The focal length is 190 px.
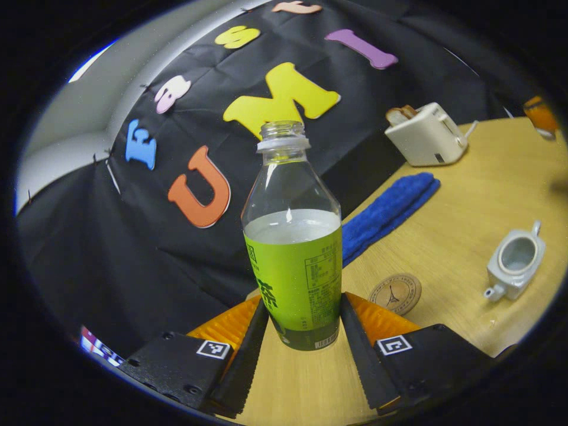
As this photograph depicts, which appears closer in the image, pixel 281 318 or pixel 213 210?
pixel 281 318

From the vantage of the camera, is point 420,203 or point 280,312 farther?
point 420,203

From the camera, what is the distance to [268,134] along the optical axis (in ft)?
0.33

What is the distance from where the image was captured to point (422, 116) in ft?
0.95

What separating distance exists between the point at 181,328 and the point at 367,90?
4.045ft

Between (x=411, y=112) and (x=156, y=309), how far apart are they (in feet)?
3.71

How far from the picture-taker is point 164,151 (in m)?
0.66

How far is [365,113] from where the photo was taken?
1.668ft

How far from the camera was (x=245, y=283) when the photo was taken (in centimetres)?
71.4

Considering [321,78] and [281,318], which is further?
[321,78]

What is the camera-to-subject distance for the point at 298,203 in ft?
0.31

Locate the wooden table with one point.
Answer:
[472, 195]

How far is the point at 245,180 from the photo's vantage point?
0.64 m

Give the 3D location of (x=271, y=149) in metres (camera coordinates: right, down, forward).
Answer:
(-0.007, -0.040, 0.100)

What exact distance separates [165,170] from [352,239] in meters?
0.76

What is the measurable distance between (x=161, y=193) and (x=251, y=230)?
0.78 metres

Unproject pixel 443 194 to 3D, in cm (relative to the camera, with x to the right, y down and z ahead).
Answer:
(31.7, -4.6, 27.8)

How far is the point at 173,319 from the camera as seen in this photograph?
1.766ft
